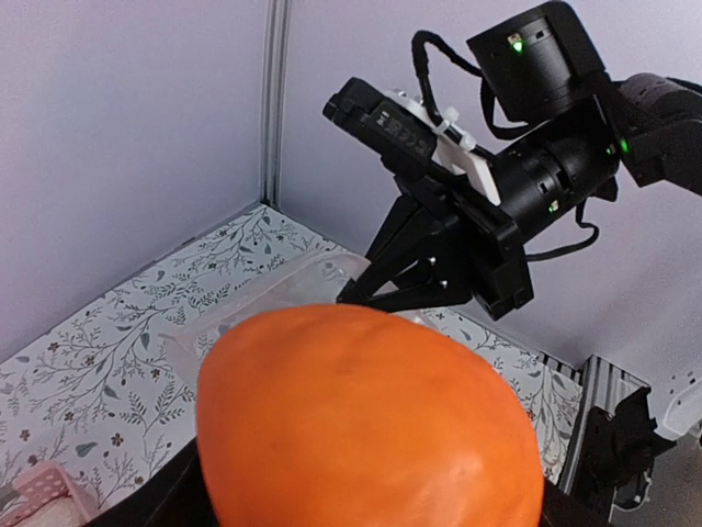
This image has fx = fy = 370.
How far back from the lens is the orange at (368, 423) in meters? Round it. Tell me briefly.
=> Its depth is about 0.05 m.
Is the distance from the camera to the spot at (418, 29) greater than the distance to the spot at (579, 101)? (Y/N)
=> Y
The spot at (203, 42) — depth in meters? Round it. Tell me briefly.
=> The depth is 0.49 m.
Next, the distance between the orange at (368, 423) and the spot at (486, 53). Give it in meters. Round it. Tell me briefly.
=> roughly 0.21 m
